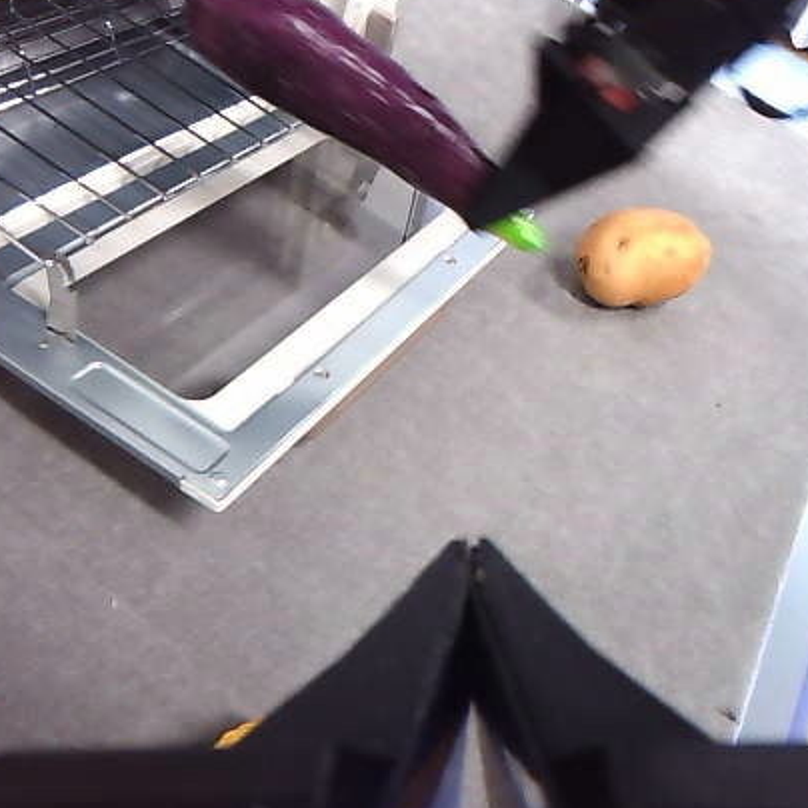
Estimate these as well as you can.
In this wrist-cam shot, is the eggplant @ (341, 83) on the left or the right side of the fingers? left
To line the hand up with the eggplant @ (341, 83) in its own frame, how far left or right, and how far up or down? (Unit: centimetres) left by 4.9 centimetres and up by 5.8 centimetres
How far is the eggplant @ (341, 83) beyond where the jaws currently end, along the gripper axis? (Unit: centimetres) ~25.8 centimetres
